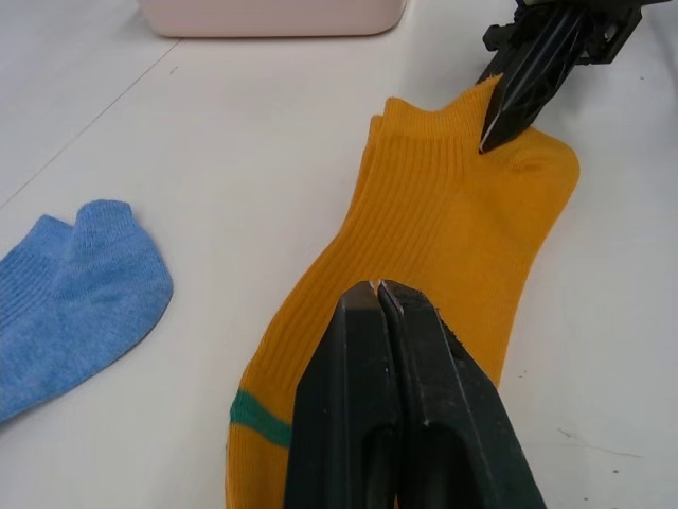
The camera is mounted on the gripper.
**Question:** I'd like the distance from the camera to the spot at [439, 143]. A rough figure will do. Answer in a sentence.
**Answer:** Along the camera's viewing axis, the spot at [439, 143] is 8 inches out.

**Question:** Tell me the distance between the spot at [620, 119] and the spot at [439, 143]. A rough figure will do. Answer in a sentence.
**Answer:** The Euclidean distance from the spot at [620, 119] to the spot at [439, 143] measures 4 inches.

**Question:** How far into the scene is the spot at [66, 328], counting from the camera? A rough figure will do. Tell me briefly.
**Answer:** The spot at [66, 328] sits 7 inches from the camera.

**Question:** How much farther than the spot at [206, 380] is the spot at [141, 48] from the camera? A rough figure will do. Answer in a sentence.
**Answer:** Taking the spot at [206, 380] as the reference, the spot at [141, 48] is farther away by 8 inches.

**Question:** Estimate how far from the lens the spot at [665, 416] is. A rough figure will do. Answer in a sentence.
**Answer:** The camera is separated from the spot at [665, 416] by 5 inches.

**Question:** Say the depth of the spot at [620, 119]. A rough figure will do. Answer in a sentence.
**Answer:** Along the camera's viewing axis, the spot at [620, 119] is 9 inches out.

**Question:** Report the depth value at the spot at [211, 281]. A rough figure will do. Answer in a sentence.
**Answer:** The range from the camera to the spot at [211, 281] is 7 inches.

